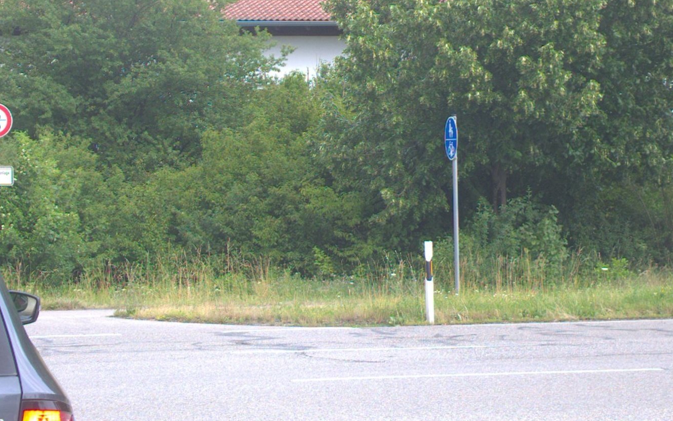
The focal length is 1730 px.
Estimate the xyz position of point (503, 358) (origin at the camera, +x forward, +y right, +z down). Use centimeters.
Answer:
(1596, 153, 135)

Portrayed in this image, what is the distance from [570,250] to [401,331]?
33.8 feet

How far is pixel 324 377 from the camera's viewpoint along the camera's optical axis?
560 inches

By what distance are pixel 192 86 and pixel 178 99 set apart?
3.61 ft

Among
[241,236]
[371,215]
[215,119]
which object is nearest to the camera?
[371,215]

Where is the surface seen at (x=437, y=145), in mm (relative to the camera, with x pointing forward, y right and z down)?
(30726, 1789, -1147)

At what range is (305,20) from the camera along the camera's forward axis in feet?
149

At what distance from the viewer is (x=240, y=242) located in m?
32.3

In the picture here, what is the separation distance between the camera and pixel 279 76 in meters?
38.0

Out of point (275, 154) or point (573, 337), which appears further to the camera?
point (275, 154)

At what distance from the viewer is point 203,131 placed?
35943 millimetres

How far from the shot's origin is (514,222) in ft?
97.4

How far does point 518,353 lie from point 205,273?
1626 centimetres

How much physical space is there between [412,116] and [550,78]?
245cm

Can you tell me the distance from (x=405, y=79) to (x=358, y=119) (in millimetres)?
3888

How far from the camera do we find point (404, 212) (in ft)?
99.0

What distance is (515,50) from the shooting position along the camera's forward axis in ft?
94.2

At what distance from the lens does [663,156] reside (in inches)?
1204

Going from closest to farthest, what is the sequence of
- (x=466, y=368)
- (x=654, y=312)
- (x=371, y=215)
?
(x=466, y=368)
(x=654, y=312)
(x=371, y=215)

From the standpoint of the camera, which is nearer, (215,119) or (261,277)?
(261,277)

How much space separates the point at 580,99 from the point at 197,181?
28.3ft

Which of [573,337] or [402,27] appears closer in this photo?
[573,337]

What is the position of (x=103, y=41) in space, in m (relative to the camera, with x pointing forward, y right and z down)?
(35.13, -4.74, -3.41)
